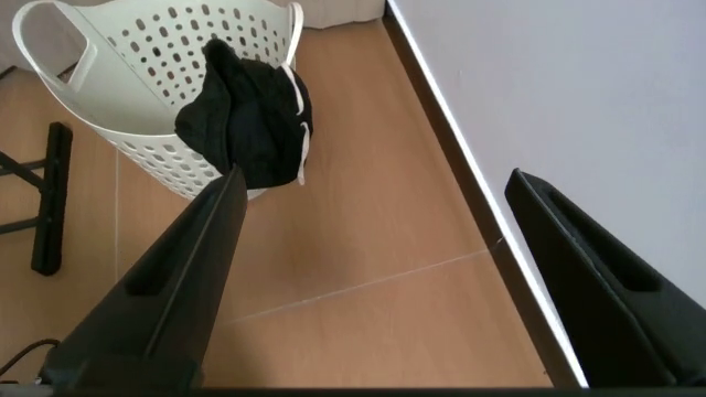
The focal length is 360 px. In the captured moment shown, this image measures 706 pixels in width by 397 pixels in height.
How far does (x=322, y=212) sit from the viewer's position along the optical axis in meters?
0.87

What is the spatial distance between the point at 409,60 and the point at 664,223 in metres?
0.77

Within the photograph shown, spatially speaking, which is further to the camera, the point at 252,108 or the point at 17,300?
the point at 17,300

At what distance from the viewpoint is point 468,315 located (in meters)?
0.77

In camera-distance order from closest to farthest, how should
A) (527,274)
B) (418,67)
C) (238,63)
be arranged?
1. (238,63)
2. (527,274)
3. (418,67)

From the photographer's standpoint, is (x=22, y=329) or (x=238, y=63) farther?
(x=22, y=329)

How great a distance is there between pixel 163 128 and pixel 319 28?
0.57 metres

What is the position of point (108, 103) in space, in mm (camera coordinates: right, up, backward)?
(-492, 194, -717)

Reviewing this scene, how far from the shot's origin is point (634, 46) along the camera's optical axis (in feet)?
1.37

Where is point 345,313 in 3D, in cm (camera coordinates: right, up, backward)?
(-1.7, -24.1, -76.6)

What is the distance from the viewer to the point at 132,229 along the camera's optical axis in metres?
0.83

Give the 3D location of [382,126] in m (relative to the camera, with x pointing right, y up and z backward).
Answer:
(0.077, 0.201, -0.994)

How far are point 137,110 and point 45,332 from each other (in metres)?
0.49

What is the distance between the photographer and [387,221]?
866mm

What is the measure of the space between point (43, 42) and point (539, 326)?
137.1cm

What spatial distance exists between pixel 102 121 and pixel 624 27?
825 mm

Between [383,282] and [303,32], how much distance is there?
829 millimetres

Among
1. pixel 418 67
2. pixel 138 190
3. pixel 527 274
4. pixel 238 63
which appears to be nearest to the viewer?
pixel 238 63

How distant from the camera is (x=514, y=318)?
77.5 centimetres

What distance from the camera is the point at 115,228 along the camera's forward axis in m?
0.83

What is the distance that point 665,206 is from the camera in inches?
16.83

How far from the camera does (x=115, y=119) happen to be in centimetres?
72.5

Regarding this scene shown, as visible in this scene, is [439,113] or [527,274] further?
[439,113]
